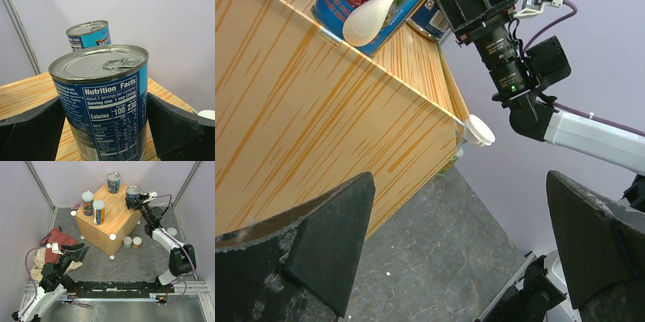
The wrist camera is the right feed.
left or right of the jaws: the white spoon located at 379,10

From what I can see, left.

How deep is the white spoon located at 379,10 relative to the fingertips, in the gripper's pointing direction? Roughly is fine.

Something like 14 cm.

